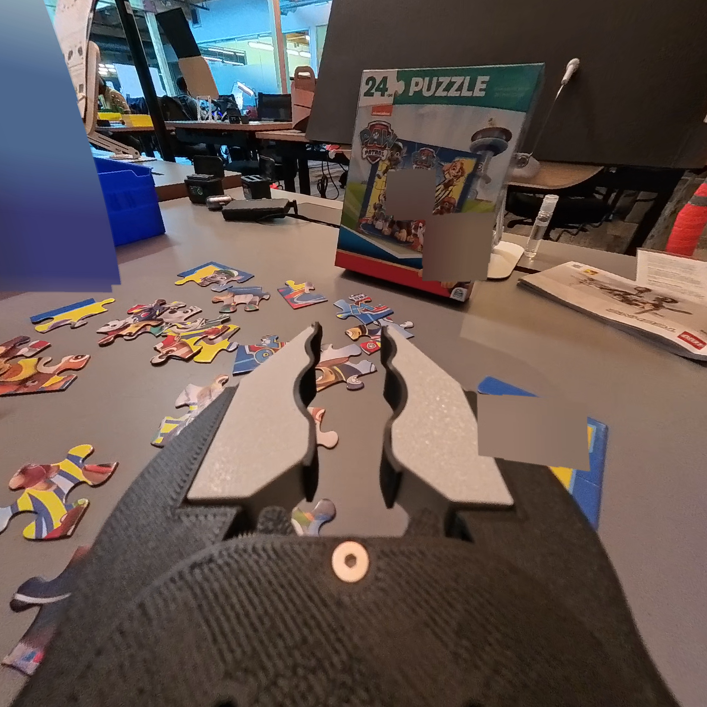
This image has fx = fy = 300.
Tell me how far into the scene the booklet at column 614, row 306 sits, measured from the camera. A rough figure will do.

Its depth is about 35 cm.

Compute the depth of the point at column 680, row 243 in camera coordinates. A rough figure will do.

Close to 181 cm.

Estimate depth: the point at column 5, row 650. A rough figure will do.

Roughly 13 cm from the viewpoint.

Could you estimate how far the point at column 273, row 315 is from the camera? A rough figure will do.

The point at column 273, row 315 sits about 34 cm away.

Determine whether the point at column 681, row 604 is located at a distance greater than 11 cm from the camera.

yes

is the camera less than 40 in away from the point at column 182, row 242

yes

